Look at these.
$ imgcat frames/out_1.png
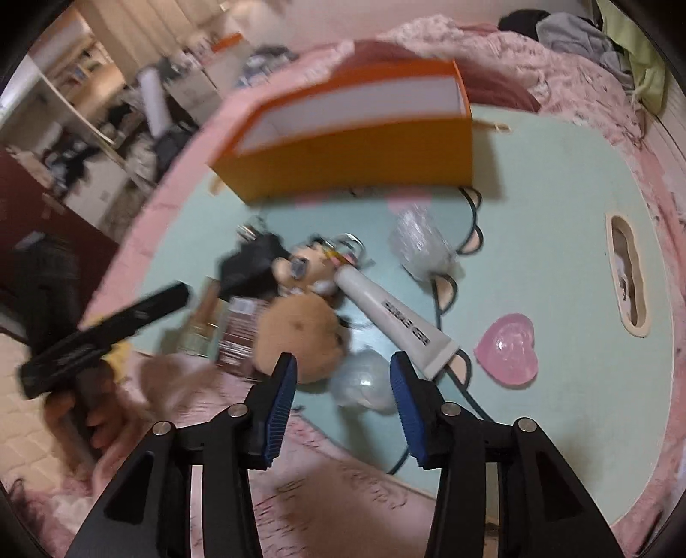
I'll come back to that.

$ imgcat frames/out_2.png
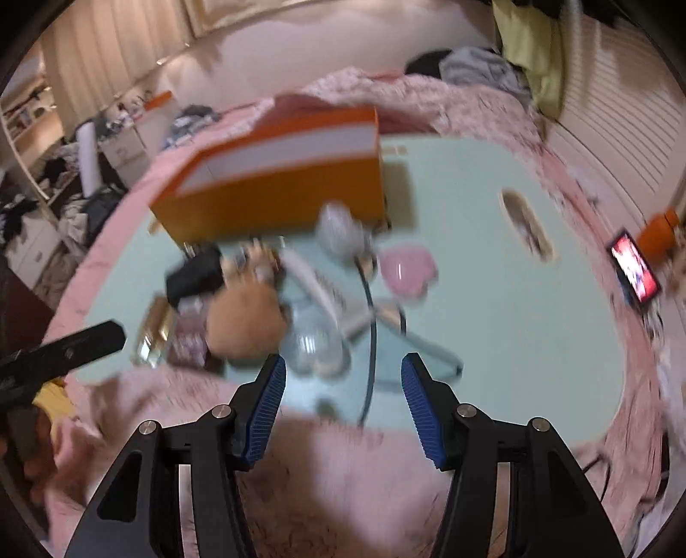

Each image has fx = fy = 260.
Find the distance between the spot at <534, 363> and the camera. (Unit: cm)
14cm
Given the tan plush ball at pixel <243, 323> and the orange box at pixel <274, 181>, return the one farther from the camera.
the orange box
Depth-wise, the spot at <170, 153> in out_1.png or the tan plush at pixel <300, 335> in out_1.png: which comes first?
the tan plush at pixel <300, 335> in out_1.png
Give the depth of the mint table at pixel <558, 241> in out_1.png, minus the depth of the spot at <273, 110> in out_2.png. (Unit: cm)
-28cm
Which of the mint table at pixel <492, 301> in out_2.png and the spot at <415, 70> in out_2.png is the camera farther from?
the spot at <415, 70> in out_2.png
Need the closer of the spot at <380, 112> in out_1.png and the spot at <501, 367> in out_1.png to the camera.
the spot at <501, 367> in out_1.png
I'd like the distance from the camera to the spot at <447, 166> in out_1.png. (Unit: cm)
18cm
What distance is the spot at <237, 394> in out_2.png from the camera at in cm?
8cm
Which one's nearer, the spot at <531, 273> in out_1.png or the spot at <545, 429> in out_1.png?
the spot at <545, 429> in out_1.png
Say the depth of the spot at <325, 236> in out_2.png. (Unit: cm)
21cm
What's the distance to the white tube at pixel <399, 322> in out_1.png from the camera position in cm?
15cm
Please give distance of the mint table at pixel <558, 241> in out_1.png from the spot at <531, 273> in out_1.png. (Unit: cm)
4cm
